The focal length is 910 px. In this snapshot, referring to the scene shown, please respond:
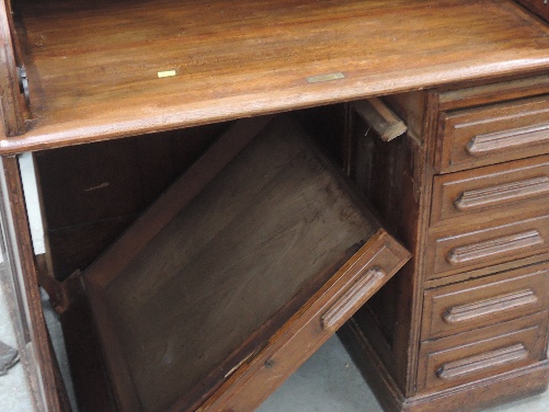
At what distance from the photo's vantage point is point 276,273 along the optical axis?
6.75ft

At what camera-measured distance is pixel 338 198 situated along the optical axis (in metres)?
2.04

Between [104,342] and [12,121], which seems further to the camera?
[104,342]

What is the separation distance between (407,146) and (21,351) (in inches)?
42.5

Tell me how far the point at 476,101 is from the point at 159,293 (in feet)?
3.21

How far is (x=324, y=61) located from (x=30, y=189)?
163 centimetres

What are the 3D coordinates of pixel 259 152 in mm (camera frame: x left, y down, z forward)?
(39, -138, 2364)

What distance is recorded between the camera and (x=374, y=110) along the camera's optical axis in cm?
183

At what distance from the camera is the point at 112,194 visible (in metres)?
2.49

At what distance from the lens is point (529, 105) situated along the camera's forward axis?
1768mm

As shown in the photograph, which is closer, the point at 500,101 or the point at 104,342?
the point at 500,101

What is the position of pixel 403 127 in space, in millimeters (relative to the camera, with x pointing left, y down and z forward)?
(-251, -152, 1757)

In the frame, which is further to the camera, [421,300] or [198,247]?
[198,247]

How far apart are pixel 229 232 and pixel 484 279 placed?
639 mm

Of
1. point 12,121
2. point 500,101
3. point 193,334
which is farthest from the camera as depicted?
point 193,334

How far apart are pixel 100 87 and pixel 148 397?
795 millimetres

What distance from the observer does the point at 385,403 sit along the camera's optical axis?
84.8 inches

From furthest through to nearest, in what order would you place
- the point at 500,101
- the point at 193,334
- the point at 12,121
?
the point at 193,334
the point at 500,101
the point at 12,121

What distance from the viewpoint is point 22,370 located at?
2274mm

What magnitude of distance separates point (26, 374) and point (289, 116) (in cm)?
89

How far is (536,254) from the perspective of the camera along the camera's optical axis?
6.52 ft

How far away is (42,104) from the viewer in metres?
1.56

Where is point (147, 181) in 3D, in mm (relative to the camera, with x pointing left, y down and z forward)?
(346, -69, 2510)
